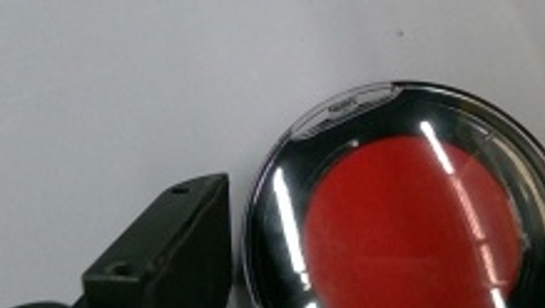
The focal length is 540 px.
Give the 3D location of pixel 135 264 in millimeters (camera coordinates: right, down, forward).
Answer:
(-16, 13, 66)

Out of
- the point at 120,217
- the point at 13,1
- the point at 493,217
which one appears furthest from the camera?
the point at 13,1

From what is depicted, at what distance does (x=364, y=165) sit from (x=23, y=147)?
0.074 metres

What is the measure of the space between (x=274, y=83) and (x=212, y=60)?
1.5 cm

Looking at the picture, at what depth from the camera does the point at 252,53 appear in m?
0.125

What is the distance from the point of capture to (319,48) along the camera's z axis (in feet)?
0.405

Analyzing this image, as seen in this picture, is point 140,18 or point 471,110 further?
point 140,18

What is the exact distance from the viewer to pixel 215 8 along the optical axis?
0.427 feet

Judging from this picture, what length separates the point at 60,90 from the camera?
128 millimetres

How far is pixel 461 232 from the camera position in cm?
9.6

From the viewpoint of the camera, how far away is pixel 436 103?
103mm

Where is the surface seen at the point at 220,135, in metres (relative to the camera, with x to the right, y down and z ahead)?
(-0.011, -0.004, 0.119)

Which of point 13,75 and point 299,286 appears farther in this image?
point 13,75

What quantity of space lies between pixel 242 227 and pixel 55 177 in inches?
1.87

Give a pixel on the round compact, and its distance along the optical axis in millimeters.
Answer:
(411,244), 96 millimeters

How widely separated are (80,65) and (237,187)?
0.047m

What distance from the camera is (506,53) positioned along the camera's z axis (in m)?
0.117

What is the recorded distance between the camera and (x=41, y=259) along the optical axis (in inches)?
4.55
